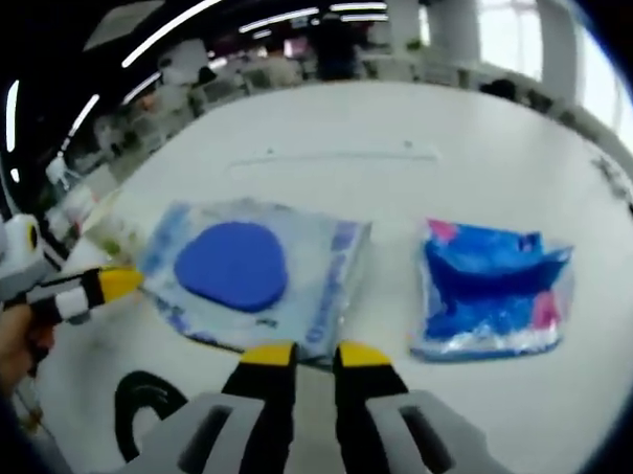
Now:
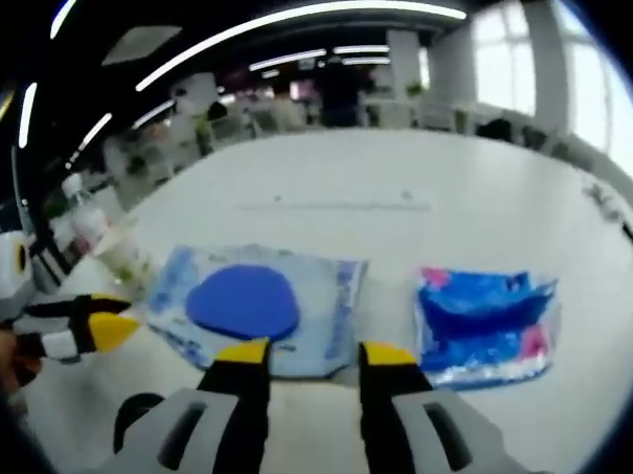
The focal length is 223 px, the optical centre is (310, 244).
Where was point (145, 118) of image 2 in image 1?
[134, 93]
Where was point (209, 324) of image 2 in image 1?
[196, 289]
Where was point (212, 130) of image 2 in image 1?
[205, 93]
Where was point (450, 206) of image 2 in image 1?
[455, 158]
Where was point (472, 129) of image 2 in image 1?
[475, 86]
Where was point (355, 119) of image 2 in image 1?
[352, 73]
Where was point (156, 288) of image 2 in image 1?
[146, 257]
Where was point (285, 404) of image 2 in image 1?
hidden
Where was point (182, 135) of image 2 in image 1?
[173, 103]
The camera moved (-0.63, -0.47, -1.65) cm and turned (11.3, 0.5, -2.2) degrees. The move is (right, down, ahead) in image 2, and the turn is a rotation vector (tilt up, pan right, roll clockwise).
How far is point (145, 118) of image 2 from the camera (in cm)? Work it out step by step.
Match in image 1: (134, 93)
Lens distortion: too large to triangulate
Estimated depth ≈ 309.4 cm
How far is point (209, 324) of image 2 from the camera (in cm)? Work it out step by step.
Match in image 1: (196, 289)
Lens distortion: too large to triangulate
Estimated depth ≈ 16.4 cm
